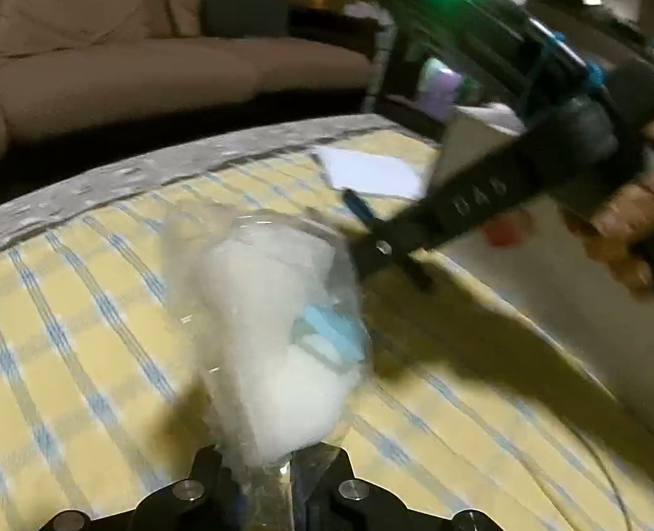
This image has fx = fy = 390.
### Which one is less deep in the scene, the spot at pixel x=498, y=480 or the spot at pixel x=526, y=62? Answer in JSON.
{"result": "spot at pixel x=526, y=62"}

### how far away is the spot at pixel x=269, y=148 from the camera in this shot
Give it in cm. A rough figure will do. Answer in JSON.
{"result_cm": 39}

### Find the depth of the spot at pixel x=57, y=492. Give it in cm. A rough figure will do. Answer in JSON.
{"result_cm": 10}

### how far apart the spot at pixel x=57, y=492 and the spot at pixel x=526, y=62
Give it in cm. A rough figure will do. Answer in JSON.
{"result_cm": 24}

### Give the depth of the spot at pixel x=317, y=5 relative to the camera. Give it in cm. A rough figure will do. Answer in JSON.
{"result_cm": 149}

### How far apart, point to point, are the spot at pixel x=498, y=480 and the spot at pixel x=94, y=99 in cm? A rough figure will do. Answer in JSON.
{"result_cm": 81}

